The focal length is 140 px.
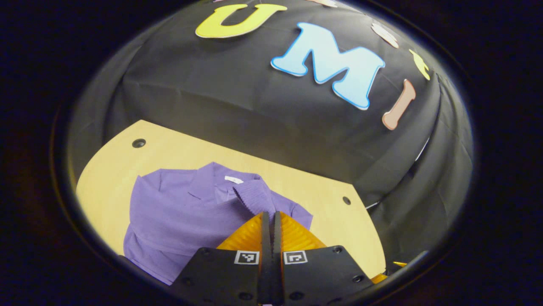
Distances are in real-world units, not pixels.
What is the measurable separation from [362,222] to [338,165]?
0.328 meters

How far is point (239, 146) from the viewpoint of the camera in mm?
518

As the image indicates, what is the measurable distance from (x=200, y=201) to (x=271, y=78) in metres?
0.447

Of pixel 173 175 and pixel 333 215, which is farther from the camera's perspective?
pixel 333 215

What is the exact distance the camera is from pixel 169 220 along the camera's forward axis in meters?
0.189

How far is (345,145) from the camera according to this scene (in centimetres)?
50.2

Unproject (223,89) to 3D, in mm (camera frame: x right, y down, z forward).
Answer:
(-160, -252, 390)

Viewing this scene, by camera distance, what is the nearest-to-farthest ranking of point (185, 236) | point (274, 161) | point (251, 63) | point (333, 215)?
point (185, 236) < point (251, 63) < point (333, 215) < point (274, 161)

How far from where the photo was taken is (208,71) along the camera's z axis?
0.351m

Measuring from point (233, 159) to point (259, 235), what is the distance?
0.415 metres

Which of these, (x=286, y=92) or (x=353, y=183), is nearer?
(x=286, y=92)

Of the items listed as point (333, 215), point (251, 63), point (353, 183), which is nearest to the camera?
point (251, 63)

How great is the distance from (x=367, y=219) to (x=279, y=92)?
0.715 meters

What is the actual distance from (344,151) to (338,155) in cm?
3.3

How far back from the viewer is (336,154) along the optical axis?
21.00 inches

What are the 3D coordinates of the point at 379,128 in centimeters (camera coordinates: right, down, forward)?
(47.1, -13.3, 44.0)

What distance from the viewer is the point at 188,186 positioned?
294mm

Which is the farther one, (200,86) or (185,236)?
(200,86)

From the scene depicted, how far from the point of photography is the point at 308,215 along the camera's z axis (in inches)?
14.31

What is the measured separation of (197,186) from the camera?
306mm

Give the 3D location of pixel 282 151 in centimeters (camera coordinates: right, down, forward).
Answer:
(4.4, -1.8, 52.7)

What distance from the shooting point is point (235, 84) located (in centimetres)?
38.3

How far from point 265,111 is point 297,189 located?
32.9cm
